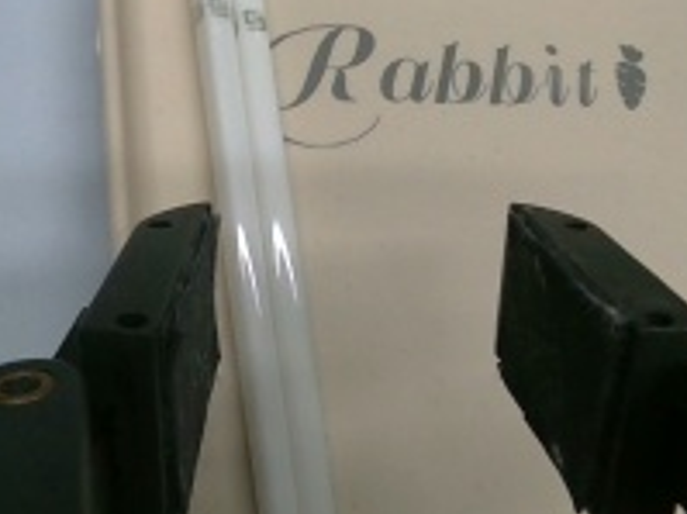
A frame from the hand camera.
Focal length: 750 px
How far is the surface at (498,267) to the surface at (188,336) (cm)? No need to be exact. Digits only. 8
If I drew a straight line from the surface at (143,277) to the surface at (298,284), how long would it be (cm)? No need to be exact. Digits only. 6
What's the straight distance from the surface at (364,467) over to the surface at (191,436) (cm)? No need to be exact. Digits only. 5
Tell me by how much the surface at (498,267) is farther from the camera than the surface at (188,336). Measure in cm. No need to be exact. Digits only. 7
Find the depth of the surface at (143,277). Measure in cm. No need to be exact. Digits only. 8
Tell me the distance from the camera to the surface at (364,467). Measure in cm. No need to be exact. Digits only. 13
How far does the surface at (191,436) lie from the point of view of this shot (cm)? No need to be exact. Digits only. 9
